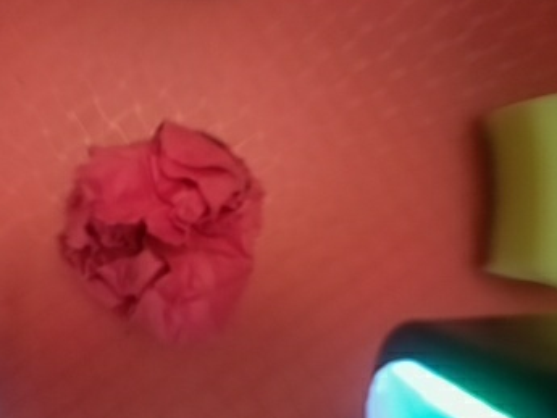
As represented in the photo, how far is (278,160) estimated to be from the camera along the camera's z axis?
0.153 metres

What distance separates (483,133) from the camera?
6.70 inches

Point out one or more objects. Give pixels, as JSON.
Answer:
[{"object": "red paper", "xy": [160, 228]}]

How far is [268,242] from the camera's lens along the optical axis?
0.496ft

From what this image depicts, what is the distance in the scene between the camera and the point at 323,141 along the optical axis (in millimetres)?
157

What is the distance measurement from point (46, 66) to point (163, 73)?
3.2cm

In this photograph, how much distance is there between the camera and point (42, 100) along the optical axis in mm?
137

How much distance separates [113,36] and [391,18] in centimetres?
8.2

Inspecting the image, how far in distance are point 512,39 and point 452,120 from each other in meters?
0.034

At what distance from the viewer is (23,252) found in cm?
13.3

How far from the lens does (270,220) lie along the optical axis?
15.1 cm

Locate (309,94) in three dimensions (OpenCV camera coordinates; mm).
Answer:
(9, -33, 157)

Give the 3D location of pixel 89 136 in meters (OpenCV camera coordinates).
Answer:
(-0.051, -0.020, 0.139)

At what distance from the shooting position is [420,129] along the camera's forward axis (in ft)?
0.541

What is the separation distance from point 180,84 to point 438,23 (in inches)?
3.19
